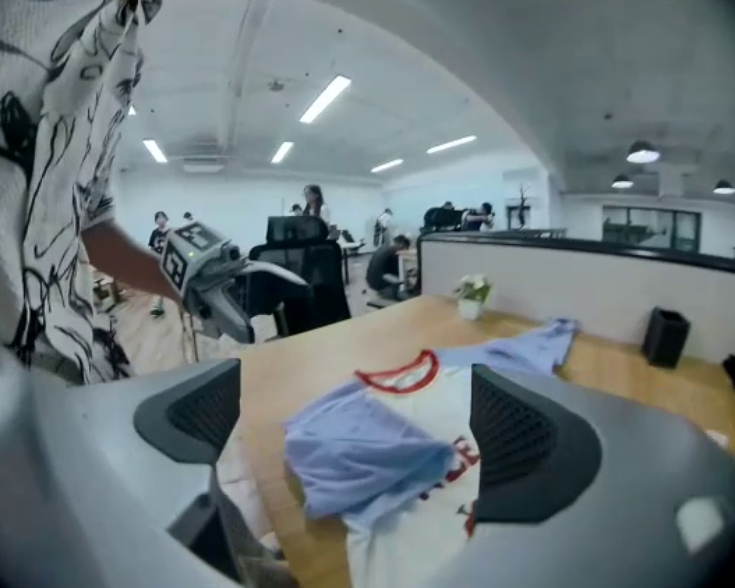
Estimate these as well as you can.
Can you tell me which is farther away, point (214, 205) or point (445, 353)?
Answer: Point (214, 205).
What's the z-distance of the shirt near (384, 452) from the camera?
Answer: Approximately 0.23m.
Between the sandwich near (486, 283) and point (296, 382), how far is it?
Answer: No sandwich in view.
